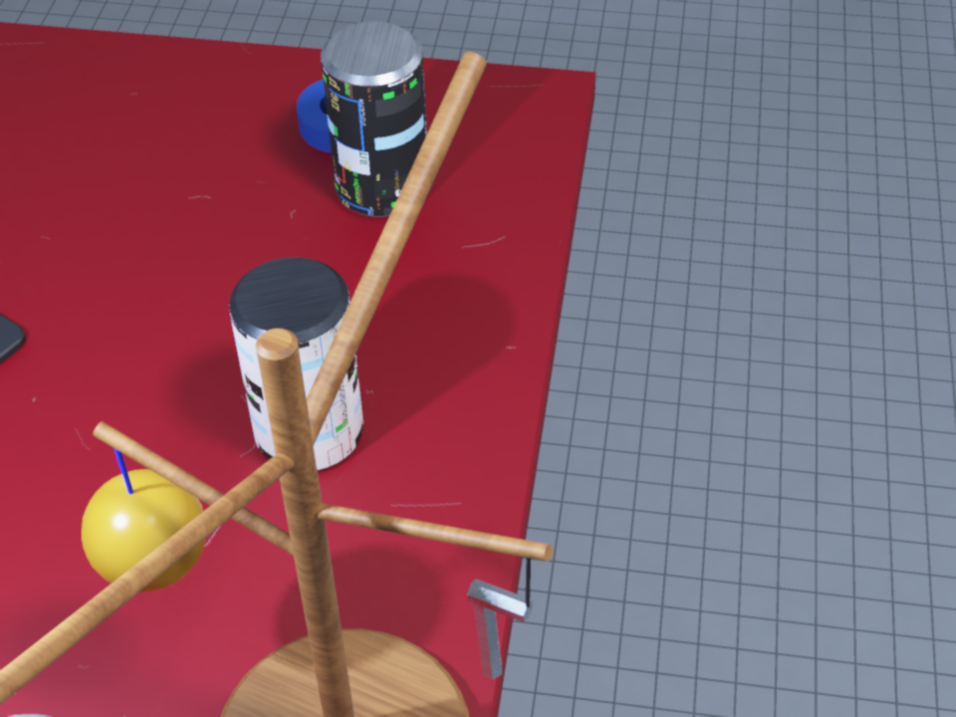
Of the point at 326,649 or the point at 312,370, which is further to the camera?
the point at 312,370

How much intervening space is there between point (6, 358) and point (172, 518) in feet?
1.092

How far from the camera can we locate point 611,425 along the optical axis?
1760mm

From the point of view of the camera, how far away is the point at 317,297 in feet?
2.709

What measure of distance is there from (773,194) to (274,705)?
4.578ft

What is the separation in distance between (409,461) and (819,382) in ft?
3.291

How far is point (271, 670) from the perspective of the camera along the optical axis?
0.795 metres

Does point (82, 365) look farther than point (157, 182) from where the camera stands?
No

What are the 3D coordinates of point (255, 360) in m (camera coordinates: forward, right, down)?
(0.828, -0.123, 0.001)

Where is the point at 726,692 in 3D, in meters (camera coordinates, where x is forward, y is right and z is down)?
(1.528, 0.253, 0.340)

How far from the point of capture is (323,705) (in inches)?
28.86

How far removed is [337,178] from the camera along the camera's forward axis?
3.401ft

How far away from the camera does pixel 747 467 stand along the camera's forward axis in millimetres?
1717

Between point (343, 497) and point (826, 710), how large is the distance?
0.808 metres

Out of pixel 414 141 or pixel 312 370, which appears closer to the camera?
pixel 312 370

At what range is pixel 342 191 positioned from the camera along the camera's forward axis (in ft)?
3.409

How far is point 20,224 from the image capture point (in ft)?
3.426
